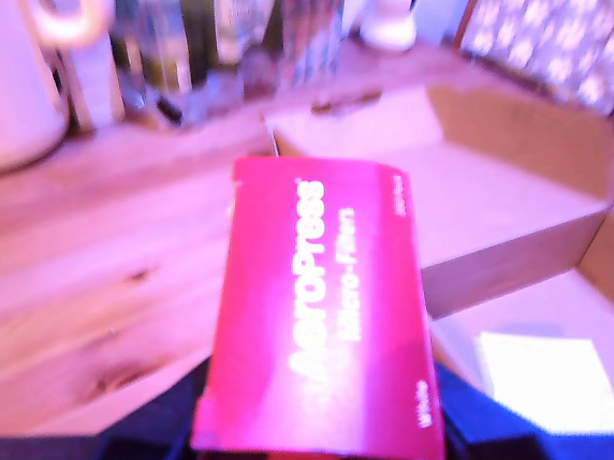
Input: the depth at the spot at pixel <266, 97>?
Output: about 62.6 centimetres
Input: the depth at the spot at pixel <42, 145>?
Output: about 48.8 centimetres
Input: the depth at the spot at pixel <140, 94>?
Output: about 53.0 centimetres
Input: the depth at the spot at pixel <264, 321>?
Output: about 7.7 centimetres
